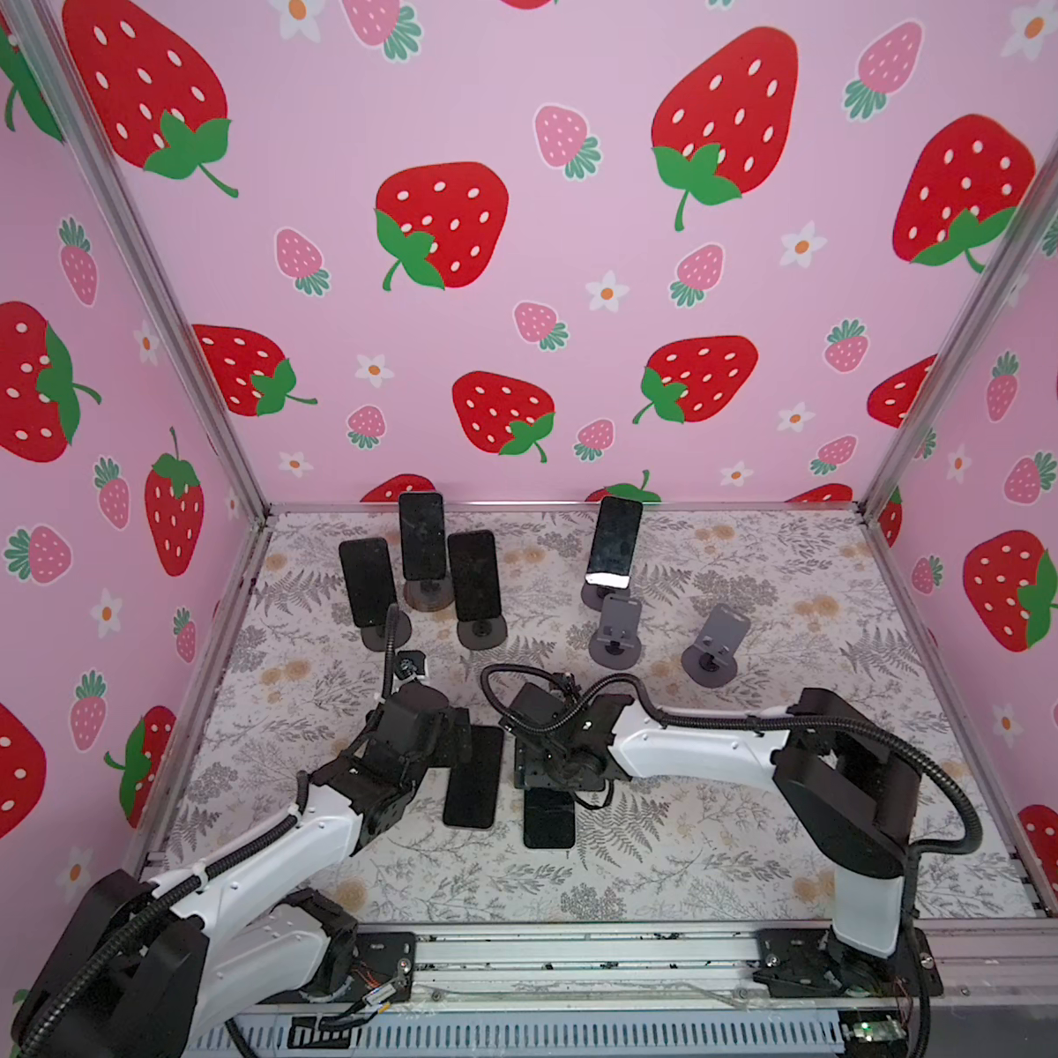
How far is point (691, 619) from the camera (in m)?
1.080
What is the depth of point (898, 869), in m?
0.471
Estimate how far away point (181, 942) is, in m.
0.417
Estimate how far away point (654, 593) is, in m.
1.106
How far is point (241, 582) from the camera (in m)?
1.183
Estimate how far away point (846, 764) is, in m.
0.530
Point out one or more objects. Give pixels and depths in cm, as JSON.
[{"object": "grey stand", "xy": [726, 629], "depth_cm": 95.1}, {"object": "green edged black phone", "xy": [612, 558], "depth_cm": 103.4}, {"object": "grey stand", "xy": [592, 592], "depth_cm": 110.6}]
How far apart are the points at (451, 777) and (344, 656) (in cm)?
27.4
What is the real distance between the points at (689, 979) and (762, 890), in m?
0.143
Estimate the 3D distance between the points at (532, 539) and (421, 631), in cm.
27.7
